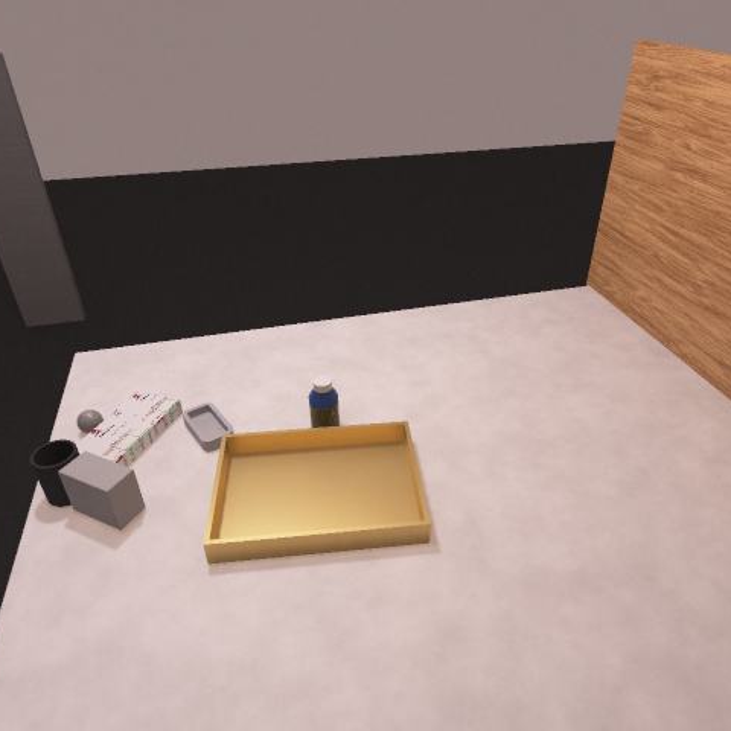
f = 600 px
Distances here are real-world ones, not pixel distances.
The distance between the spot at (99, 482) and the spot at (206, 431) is 215 mm.
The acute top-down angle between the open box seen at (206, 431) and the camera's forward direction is 35°.
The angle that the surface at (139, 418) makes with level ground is 0°.
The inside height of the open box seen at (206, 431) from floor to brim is 14 mm.
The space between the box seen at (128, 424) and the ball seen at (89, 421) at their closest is 9 mm.
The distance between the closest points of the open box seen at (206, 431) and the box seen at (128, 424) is 20 mm.
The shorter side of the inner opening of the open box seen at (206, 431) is 39 mm.
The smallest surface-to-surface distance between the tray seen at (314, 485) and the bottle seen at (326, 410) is 21 mm.
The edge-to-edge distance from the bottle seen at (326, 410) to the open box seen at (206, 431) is 126 mm.
